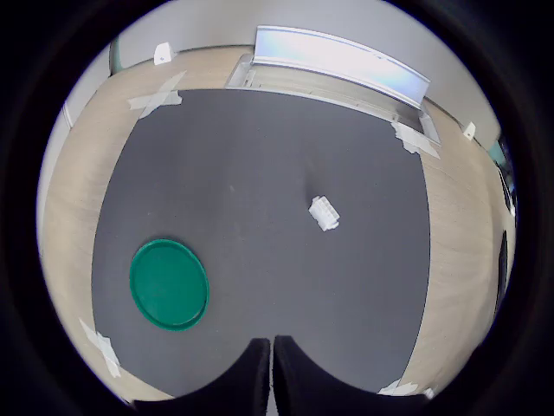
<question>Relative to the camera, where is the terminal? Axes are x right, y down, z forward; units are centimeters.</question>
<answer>3.8, -0.2, 20.4</answer>
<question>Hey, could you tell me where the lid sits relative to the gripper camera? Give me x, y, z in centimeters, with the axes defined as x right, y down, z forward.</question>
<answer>-9.9, 6.2, 19.0</answer>
